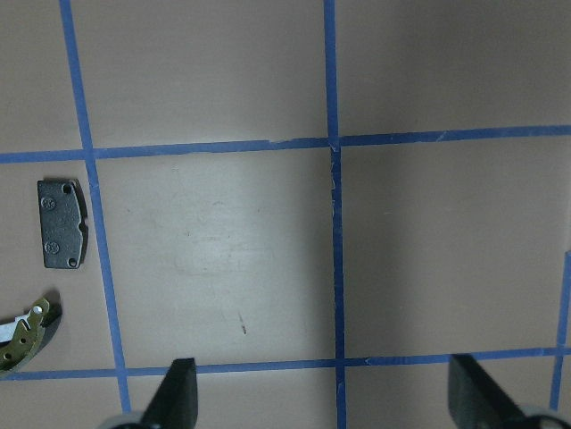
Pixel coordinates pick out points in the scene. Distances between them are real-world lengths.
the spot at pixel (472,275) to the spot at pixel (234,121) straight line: 290 mm
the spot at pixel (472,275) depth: 432 mm
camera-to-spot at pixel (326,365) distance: 453 mm
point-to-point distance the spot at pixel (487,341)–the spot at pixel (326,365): 177 mm
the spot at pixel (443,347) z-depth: 450 mm
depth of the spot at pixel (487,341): 448 mm
